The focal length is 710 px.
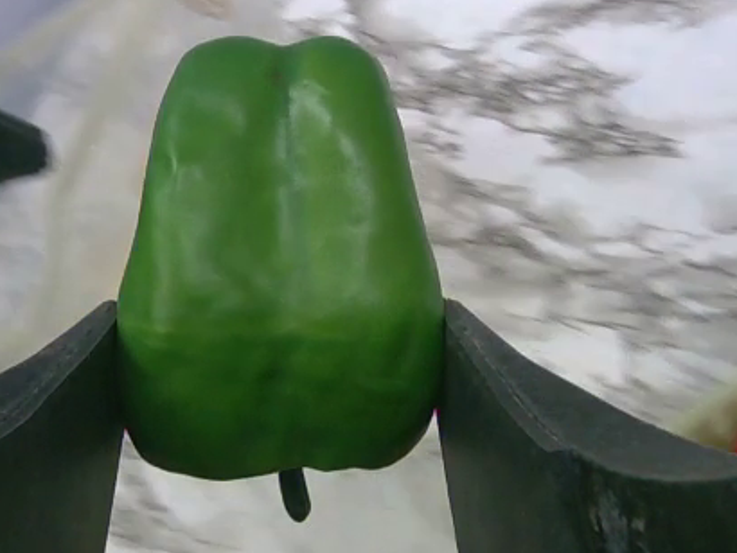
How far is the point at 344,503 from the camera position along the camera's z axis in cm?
39.9

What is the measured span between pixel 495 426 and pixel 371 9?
0.453m

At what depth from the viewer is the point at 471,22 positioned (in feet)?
1.517

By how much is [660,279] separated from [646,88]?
112 millimetres

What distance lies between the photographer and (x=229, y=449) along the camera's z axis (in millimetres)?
126

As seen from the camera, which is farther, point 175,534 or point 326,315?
point 175,534

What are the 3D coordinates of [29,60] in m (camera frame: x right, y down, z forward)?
(-0.340, -0.217, 0.669)

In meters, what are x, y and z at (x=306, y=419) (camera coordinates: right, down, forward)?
(-0.011, 0.025, 0.126)

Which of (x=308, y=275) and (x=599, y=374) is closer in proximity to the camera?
(x=308, y=275)

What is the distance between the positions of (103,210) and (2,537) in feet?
1.673

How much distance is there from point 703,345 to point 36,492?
0.329 meters

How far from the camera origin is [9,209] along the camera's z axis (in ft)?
1.993

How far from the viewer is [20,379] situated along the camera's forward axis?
0.098 metres

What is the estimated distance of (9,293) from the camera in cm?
57.1

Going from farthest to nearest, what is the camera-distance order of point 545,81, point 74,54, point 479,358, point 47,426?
point 74,54
point 545,81
point 479,358
point 47,426

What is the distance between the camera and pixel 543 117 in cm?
42.1

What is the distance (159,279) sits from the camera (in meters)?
0.120

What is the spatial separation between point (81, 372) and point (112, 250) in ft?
1.497

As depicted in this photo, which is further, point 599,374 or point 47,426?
point 599,374

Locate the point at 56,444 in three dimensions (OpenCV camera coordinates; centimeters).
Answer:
(-4.4, 2.4, 9.7)

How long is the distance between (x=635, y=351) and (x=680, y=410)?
1.32 inches

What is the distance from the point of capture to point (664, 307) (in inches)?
14.24

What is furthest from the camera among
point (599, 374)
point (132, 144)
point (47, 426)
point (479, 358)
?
point (132, 144)
